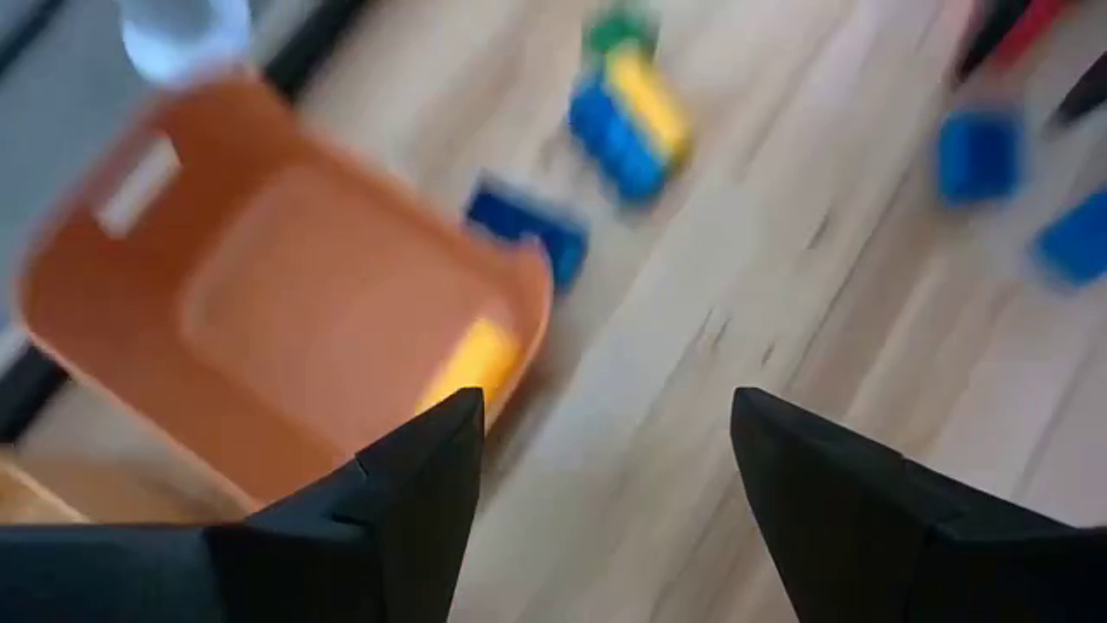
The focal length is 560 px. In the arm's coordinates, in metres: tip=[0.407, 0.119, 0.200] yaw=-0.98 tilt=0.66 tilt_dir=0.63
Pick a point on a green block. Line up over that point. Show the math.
Green block: pixel (613, 35)
Spot straight below the gripper: (591, 466)
Error right in the picture ≈ 0.016 m
Error up in the picture ≈ 0.232 m
Picture right, in the arm's axes = (cos(yaw), sin(yaw)) = (cos(-0.98), sin(-0.98)) = (0.557, -0.830)
Picture up, in the arm's axes = (-sin(yaw), cos(yaw)) = (0.830, 0.557)
Move = error right × picture right + error up × picture up = 0.016 × (0.557, -0.830) + 0.232 × (0.830, 0.557) = (0.201, 0.116) m
Target = tip + move = (0.407, 0.119) + (0.201, 0.116) = (0.608, 0.235) m
Distance to move = √(0.201² + 0.116²) = 0.232 m
Lined up before moving (within 0.02 m)? 0.232 ≥ 0.02, so no
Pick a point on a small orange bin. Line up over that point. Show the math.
Small orange bin: pixel (255, 291)
Spot straight below the gripper: (591, 466)
Error right in the picture ≈ -0.183 m
Error up in the picture ≈ 0.093 m
Picture right, in the arm's axes = (cos(yaw), sin(yaw)) = (cos(-0.98), sin(-0.98)) = (0.557, -0.830)
Picture up, in the arm's axes = (-sin(yaw), cos(yaw)) = (0.830, 0.557)
Move = error right × picture right + error up × picture up = -0.183 × (0.557, -0.830) + 0.093 × (0.830, 0.557) = (-0.025, 0.204) m
Target = tip + move = (0.407, 0.119) + (-0.025, 0.204) = (0.382, 0.323) m
Distance to move = √((-0.025)² + 0.204²) = 0.206 m
Lined up before moving (within 0.02 m)? 0.206 ≥ 0.02, so no
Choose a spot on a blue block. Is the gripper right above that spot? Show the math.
Blue block: pixel (981, 132)
Spot straight below the gripper: (591, 466)
Error right in the picture ≈ 0.212 m
Error up in the picture ≈ 0.169 m
Picture right, in the arm's axes = (cos(yaw), sin(yaw)) = (cos(-0.98), sin(-0.98)) = (0.557, -0.830)
Picture up, in the arm's axes = (-sin(yaw), cos(yaw)) = (0.830, 0.557)
Move = error right × picture right + error up × picture up = 0.212 × (0.557, -0.830) + 0.169 × (0.830, 0.557) = (0.258, -0.082) m
Target = tip + move = (0.407, 0.119) + (0.258, -0.082) = (0.665, 0.037) m
Distance to move = √(0.258² + (-0.082)²) = 0.271 m
Lined up (within 0.02 m)? 0.271 ≥ 0.02, so no
